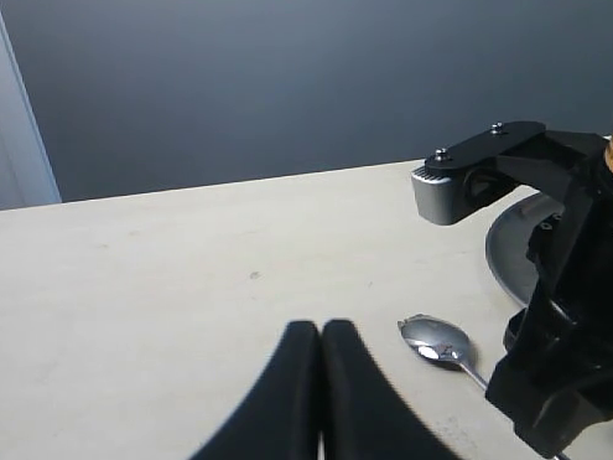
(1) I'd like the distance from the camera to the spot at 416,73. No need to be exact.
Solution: approx. 104 cm
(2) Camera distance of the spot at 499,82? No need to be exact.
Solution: approx. 106 cm
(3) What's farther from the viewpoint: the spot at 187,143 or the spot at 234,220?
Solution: the spot at 187,143
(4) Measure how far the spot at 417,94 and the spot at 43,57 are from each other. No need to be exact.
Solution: approx. 63 cm
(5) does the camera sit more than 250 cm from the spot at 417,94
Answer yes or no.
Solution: no
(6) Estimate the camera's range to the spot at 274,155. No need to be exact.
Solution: approx. 109 cm
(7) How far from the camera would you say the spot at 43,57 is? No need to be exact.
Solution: approx. 100 cm
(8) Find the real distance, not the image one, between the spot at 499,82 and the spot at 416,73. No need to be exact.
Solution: approx. 15 cm
